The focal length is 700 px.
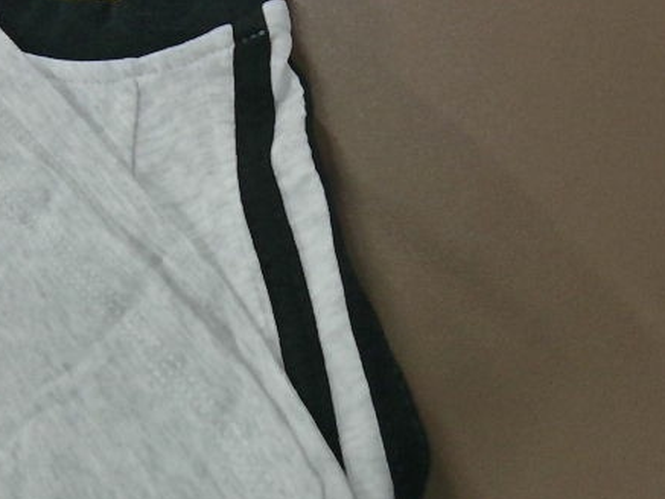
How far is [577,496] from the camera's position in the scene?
19.0cm

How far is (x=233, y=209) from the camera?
204mm

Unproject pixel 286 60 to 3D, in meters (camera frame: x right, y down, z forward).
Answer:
(-0.014, -0.056, 0.209)

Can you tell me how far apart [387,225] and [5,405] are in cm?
12.5

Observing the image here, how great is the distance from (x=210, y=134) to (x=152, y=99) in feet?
0.072

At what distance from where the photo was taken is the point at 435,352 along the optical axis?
0.197 meters

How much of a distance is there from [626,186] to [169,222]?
0.419ft

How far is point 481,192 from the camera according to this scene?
20.1cm

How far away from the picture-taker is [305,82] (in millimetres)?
209

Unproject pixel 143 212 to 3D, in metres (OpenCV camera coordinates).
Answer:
(-0.056, -0.011, 0.206)

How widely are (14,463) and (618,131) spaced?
0.643 feet

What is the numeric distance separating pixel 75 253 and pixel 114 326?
2.6cm

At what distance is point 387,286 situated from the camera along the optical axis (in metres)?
0.200

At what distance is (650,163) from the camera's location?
7.79 inches

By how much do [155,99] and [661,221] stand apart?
0.482 feet

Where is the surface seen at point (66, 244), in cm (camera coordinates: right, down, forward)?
(-8.0, -0.2, 20.6)

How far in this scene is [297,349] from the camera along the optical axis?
0.639 ft

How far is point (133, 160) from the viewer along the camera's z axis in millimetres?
209
